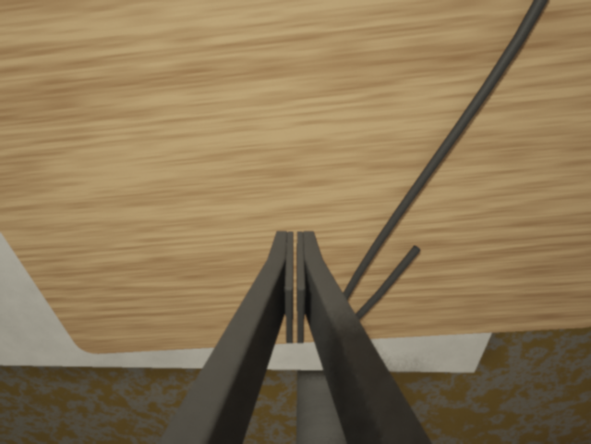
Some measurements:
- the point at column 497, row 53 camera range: 188 mm.
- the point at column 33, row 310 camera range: 303 mm.
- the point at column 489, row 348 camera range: 1270 mm.
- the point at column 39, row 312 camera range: 304 mm.
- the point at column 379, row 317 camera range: 299 mm.
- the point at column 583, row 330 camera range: 1211 mm.
